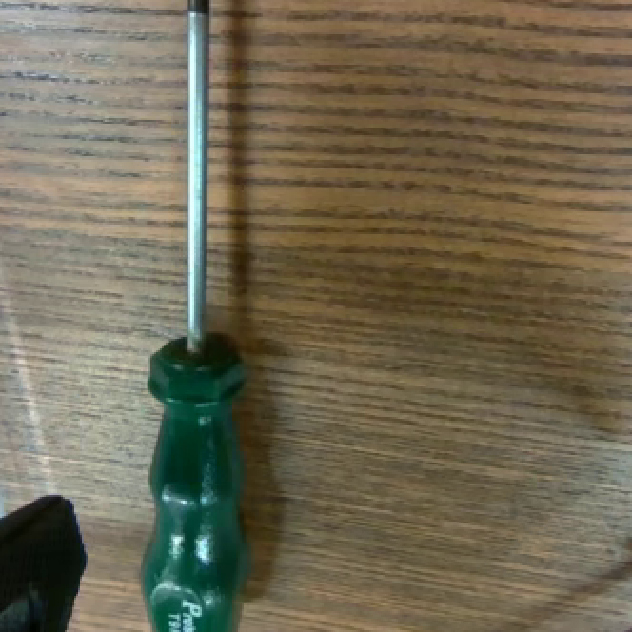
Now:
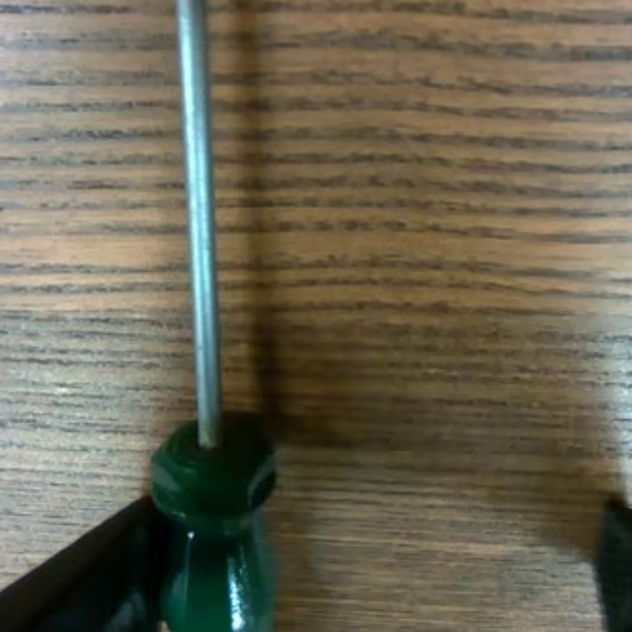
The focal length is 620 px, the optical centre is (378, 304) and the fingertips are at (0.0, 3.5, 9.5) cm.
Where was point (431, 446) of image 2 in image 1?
[461, 375]
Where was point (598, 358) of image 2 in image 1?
[603, 309]
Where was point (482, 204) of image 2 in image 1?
[511, 174]
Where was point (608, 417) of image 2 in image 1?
[609, 362]
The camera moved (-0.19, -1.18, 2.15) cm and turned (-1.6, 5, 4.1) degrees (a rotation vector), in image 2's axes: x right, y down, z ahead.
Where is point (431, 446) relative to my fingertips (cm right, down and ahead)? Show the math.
Match in image 1: (461, 375)
Lens distortion: small
Corrected for the turn = (461, 375) rotated by (1.6, -5, -4.1) degrees = (410, 353)
Parallax in y = 353 − 446 = -93 px
Pixels from centre = 353 − 304 = 49 px
Depth = (focal length × move down − pixels from centre × move ahead) ÷ parallax = (620 × (-1.18) − 49 × 2.15) ÷ (-93) = (-731.6 − 105.35) ÷ (-93) = -836.95 ÷ (-93) = 9.0 cm
Right of the camera = (x − centre x) × depth ÷ focal length = (431 − 378) × 9.0 ÷ 620 = 0.8 cm
Down from the camera = (y − centre y) × depth ÷ focal length = (446 − 304) × 9.0 ÷ 620 = 2.1 cm
Offset = (right, down, depth) − fingertips = (0.8, 2.1, 9.0) − (0.0, 3.5, 9.5) = (0.8, -1.4, -0.5) cm
Is that point where the fingertips would close? maybe
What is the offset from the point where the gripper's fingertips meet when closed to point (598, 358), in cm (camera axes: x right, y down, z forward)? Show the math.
Match in image 1: (603, 309)
Lens distortion: small
Corrected for the turn = (603, 309) rotated by (1.6, -5, -4.1) degrees = (543, 278)
Parallax in y = 278 − 358 = -80 px
Pixels from centre = 278 − 304 = -26 px
Depth = (focal length × move down − pixels from centre × move ahead) ÷ parallax = (620 × (-1.18) − (-26) × 2.15) ÷ (-80) = (-731.6 − (-55.9)) ÷ (-80) = -675.7 ÷ (-80) = 8.4 cm
Right of the camera = (x − centre x) × depth ÷ focal length = (598 − 378) × 8.4 ÷ 620 = 3.0 cm
Down from the camera = (y − centre y) × depth ÷ focal length = (358 − 304) × 8.4 ÷ 620 = 0.7 cm
Offset = (right, down, depth) − fingertips = (3.0, 0.7, 8.4) − (0.0, 3.5, 9.5) = (3.0, -2.8, -1.1) cm
Is that point where the fingertips would close? no
